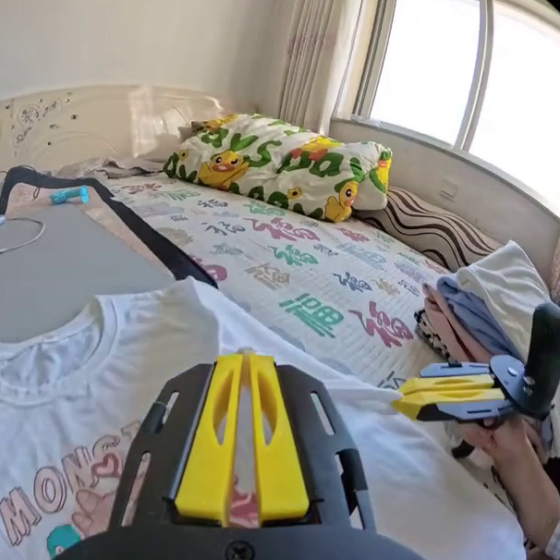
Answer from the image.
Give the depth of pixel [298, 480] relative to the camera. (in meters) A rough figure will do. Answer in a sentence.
In camera coordinates, pixel [298, 480] has a depth of 0.06 m.
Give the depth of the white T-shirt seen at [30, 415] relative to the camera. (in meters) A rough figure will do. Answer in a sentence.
In camera coordinates, the white T-shirt seen at [30, 415] has a depth of 0.17 m.
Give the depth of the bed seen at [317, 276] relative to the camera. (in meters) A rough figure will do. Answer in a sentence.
In camera coordinates, the bed seen at [317, 276] has a depth of 0.63 m.
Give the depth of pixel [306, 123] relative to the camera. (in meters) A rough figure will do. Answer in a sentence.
In camera coordinates, pixel [306, 123] has a depth of 1.86 m.
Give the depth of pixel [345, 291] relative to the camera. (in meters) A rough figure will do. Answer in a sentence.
In camera coordinates, pixel [345, 291] has a depth of 0.60 m.
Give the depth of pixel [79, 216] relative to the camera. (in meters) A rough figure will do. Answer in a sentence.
In camera coordinates, pixel [79, 216] has a depth of 0.75 m.
